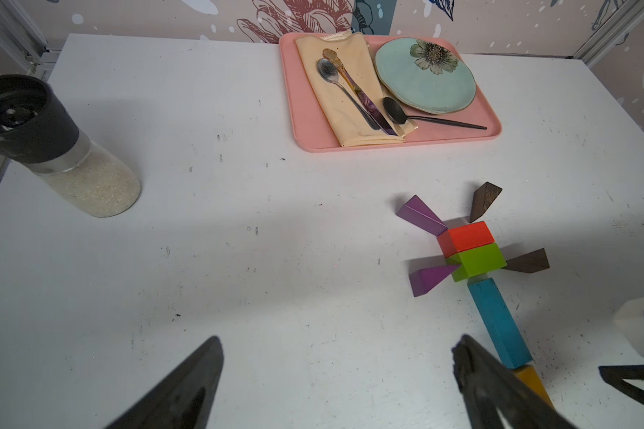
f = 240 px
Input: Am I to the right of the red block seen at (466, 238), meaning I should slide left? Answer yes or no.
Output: no
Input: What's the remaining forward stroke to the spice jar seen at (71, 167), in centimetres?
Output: 15.3cm
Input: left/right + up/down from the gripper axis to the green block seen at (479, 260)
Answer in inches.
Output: 7.0in to the right and 4.0in down
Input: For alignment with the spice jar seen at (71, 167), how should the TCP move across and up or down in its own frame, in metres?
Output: 0.247m to the left and 0.020m up
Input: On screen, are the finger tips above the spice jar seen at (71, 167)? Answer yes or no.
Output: no
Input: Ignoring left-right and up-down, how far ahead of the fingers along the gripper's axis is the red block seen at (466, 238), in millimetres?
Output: 200mm
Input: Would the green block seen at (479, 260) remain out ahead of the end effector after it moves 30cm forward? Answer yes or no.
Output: no
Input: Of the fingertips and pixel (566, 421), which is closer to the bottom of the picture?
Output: pixel (566, 421)
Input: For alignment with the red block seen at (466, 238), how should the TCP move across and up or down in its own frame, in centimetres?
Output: 16.5cm to the right and 8.4cm down
